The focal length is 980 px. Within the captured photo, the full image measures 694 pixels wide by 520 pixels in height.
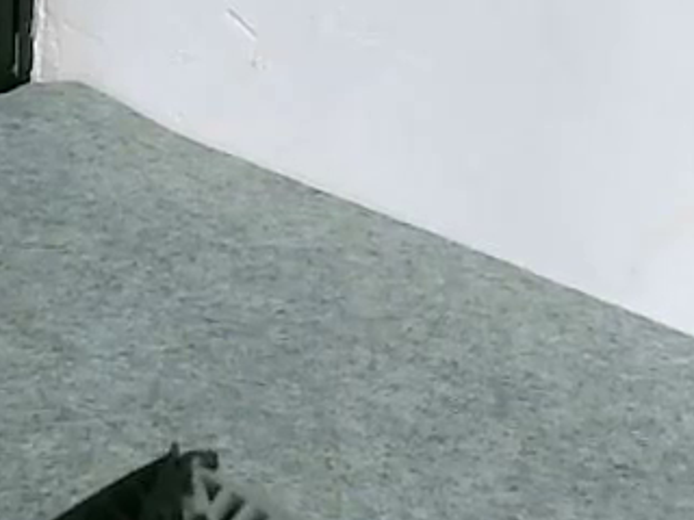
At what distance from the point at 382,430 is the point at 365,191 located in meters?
0.174

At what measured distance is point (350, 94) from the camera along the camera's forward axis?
18.90 inches

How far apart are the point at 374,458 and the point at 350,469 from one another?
0.012m

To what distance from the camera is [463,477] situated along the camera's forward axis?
33.8 centimetres

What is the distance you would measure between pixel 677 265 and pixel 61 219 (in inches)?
10.62

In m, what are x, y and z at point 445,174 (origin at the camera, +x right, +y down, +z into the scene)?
(0.046, -0.040, 0.475)

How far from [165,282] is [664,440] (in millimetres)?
203

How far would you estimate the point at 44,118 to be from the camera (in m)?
0.510

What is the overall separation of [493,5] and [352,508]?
23.4 centimetres

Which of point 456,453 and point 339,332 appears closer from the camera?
point 456,453

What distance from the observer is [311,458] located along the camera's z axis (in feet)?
1.076

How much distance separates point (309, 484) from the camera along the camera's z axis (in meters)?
0.316

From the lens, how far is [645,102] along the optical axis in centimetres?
43.0

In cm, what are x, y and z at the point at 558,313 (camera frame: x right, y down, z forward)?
(9.3, 2.4, 44.8)

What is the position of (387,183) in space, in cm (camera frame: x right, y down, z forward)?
(1.9, -3.7, 49.0)

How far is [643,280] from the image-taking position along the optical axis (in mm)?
458

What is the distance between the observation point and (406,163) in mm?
481

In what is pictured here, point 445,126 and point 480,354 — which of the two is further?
point 445,126

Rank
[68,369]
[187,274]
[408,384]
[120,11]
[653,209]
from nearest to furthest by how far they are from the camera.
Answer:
[68,369] < [408,384] < [187,274] < [653,209] < [120,11]

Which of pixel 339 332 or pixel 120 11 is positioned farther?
pixel 120 11

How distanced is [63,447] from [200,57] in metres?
0.261

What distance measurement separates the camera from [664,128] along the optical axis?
0.430m

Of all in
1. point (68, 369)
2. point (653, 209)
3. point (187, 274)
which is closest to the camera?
point (68, 369)
